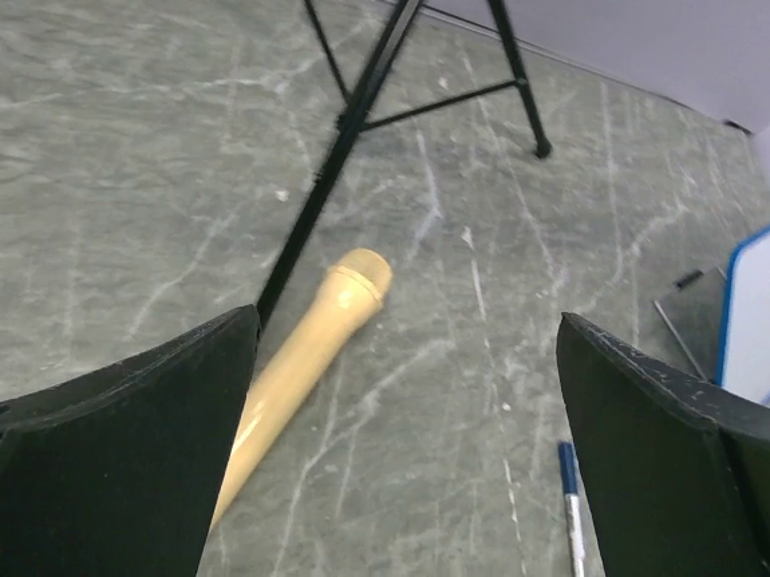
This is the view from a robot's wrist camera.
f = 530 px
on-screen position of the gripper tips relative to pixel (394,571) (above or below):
Above.
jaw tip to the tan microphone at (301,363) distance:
22.0 centimeters.
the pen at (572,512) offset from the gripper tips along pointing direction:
3.0 centimeters.
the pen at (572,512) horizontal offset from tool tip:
Right by 12.3 centimeters.
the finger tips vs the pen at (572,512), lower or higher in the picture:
Higher.
